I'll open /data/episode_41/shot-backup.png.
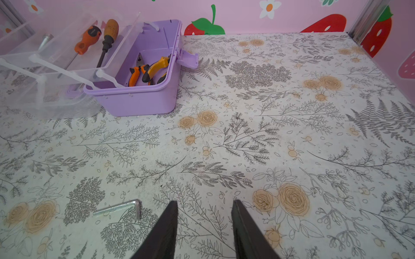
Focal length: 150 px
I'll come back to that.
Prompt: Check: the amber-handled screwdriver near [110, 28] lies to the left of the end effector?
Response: Yes

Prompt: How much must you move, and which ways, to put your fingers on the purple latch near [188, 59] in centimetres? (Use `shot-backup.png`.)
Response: Left 3.5cm, up 6.5cm, forward 30.8cm

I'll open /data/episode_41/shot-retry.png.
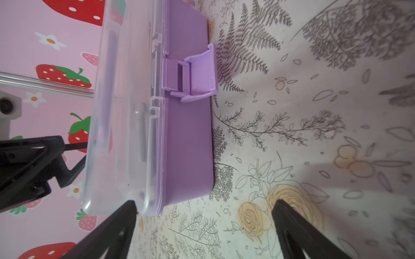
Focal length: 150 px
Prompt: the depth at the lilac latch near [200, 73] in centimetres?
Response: 15.9cm

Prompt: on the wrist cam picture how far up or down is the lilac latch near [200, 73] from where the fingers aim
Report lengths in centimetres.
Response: Up 6.4cm

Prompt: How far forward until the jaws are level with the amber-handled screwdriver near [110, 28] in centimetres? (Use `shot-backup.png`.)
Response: 32.7cm

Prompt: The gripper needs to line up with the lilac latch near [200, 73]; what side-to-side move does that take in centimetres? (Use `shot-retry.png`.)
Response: Left 0.3cm

